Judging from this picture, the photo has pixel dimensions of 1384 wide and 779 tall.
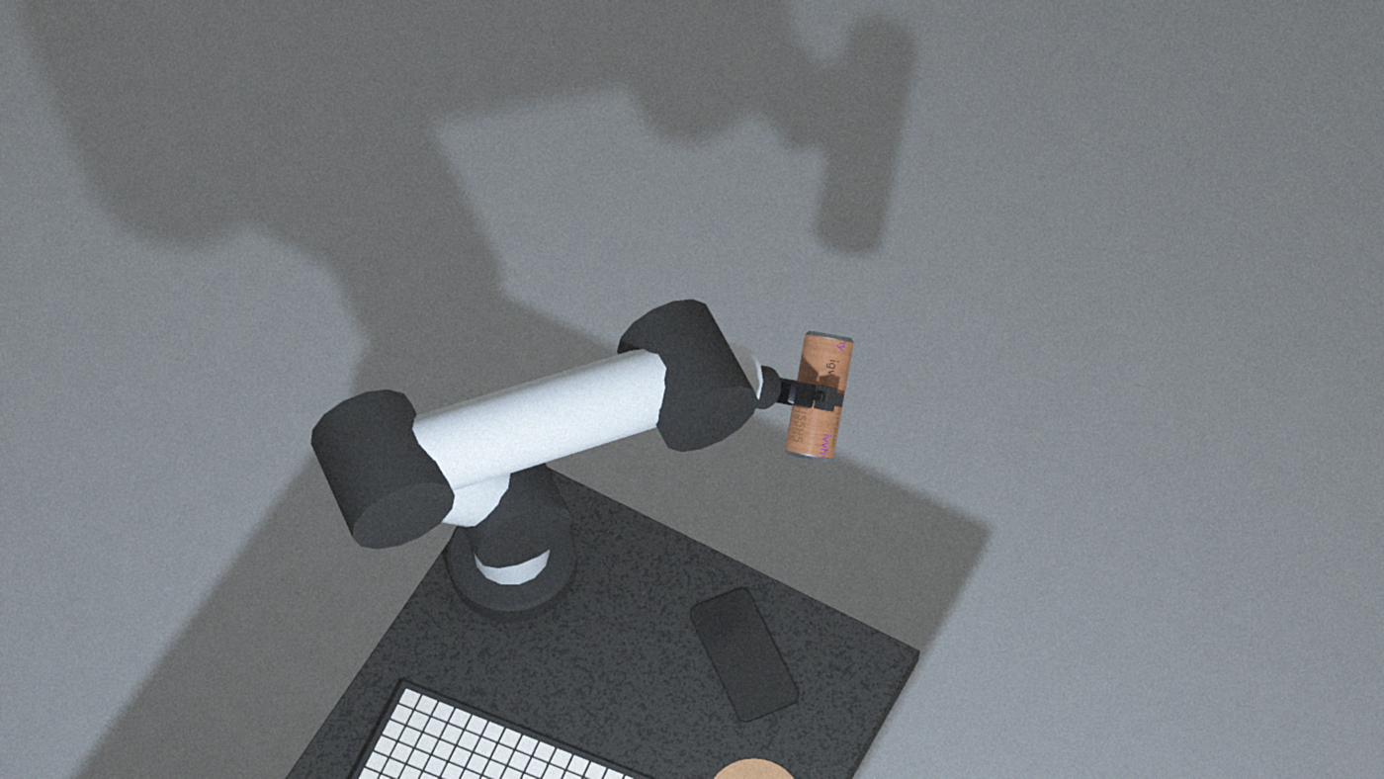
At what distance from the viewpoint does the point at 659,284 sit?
3.605 meters

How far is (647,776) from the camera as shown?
2.527 metres

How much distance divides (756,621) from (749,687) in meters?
0.076

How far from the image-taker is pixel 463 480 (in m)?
2.390

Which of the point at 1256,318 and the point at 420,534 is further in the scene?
the point at 1256,318

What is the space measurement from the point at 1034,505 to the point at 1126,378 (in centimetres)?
25.0

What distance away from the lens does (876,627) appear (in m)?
3.318

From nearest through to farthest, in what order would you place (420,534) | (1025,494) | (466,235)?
1. (420,534)
2. (1025,494)
3. (466,235)

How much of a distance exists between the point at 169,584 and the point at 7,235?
25.39 inches

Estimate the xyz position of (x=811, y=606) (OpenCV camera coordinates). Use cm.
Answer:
(12.6, 22.9, 263.8)

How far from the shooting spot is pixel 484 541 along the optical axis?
97.24 inches

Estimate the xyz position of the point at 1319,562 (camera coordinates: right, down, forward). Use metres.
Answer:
(0.844, 0.234, 3.364)

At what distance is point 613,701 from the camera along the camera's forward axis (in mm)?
2583

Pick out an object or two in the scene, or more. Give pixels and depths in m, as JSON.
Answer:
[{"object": "phone", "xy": [743, 655], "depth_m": 2.600}]

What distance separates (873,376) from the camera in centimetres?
352.2

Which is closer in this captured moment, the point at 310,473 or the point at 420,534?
the point at 420,534

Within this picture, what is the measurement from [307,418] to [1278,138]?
1.493 m

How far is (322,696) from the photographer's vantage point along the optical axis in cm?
327.0
